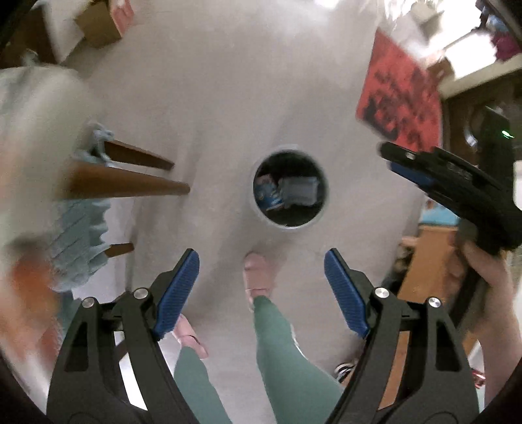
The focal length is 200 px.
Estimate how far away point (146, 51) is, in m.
0.693
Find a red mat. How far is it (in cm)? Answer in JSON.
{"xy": [401, 104], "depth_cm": 93.9}
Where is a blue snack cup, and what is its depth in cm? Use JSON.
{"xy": [268, 195], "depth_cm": 64.2}
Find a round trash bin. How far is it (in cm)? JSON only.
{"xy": [321, 208], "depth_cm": 59.3}
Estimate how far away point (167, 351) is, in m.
0.727
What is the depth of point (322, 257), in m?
0.843
